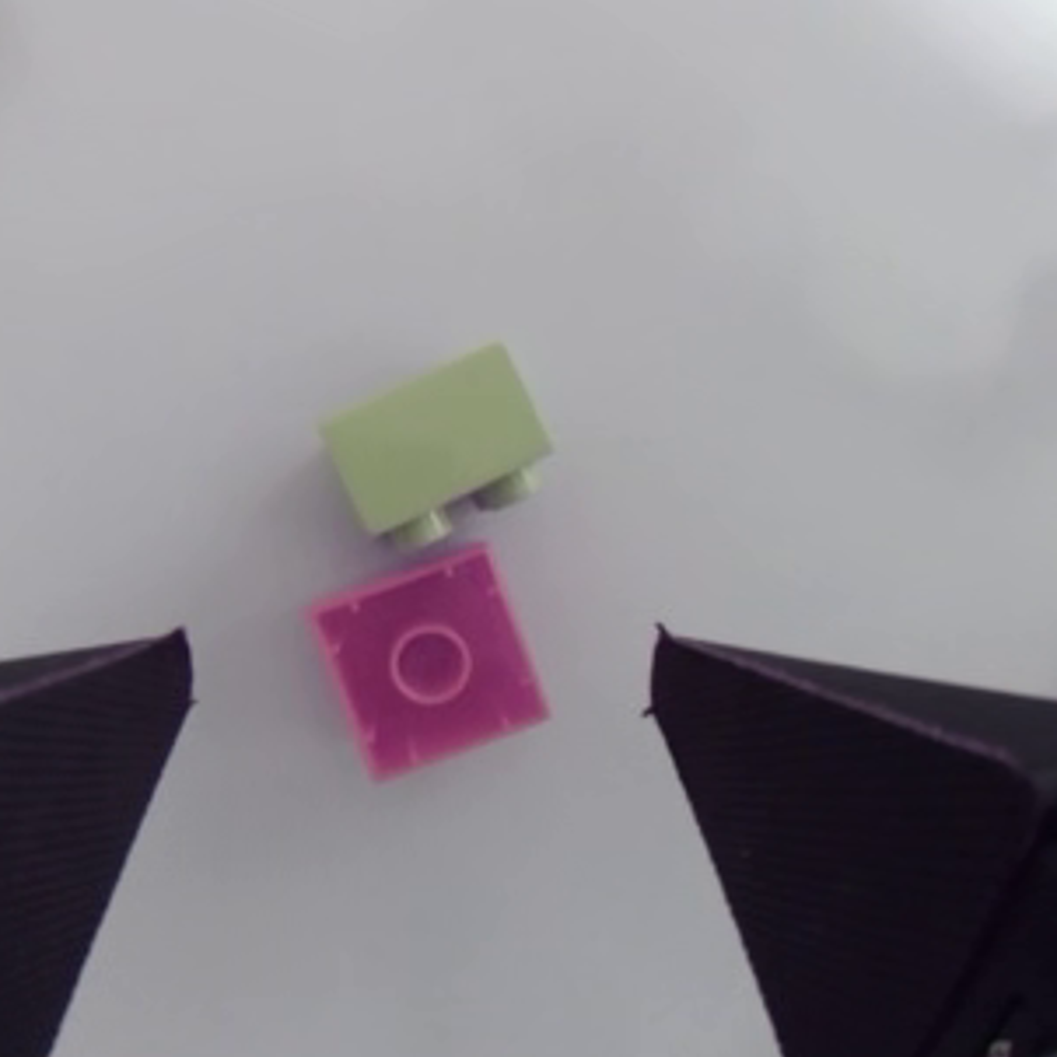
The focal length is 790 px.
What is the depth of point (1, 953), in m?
0.061
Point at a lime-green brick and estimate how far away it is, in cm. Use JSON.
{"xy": [435, 442], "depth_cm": 11.9}
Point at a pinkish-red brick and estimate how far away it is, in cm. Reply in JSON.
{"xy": [425, 663], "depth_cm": 12.8}
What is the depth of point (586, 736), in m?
0.146
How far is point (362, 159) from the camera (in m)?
0.154
